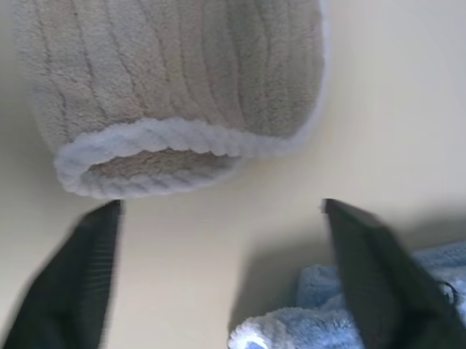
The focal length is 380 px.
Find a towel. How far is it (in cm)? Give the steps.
Pixel: (170, 70)
Edge pixels: (25, 78), (323, 78)
Size in pixels = 323 − 25 = 298 px
Real size ≈ 13.3 cm
Distance from the camera = focal length × real size ÷ size in pixels = 380 × 13.3 ÷ 298 = 17.0 cm
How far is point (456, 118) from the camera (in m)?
0.191
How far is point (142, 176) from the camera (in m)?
0.172
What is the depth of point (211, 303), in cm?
19.2
